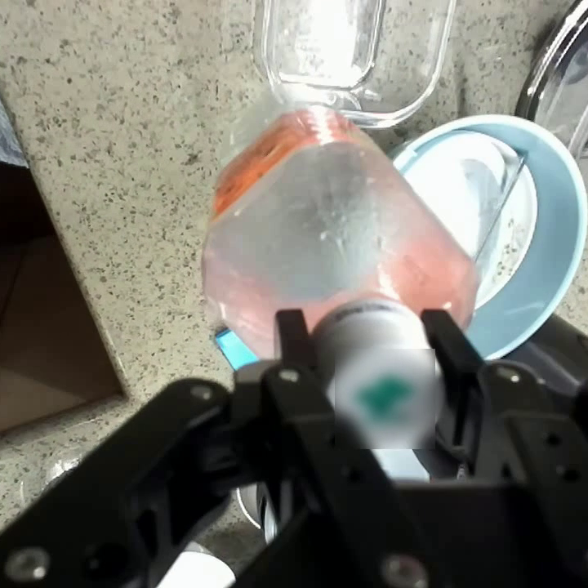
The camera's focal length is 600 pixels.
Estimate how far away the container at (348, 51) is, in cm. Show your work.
True span ≈ 16.1 cm
Edge pixels: (257, 64), (442, 64)
Span in pixels = 442 - 257 = 185 px
Depth = focal length × true span / span in pixels = 600 × 16.1 / 185 = 52.2 cm
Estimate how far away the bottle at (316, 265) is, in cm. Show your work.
True span ≈ 7.3 cm
Edge pixels: (235, 331), (411, 189)
Span in pixels = √((411 - 235)² + (331 - 189)²) = 226 px
Depth = focal length × true span / span in pixels = 600 × 7.3 / 226 = 19.4 cm
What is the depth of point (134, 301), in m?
0.53
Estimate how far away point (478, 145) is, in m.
0.45
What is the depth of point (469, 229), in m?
0.50
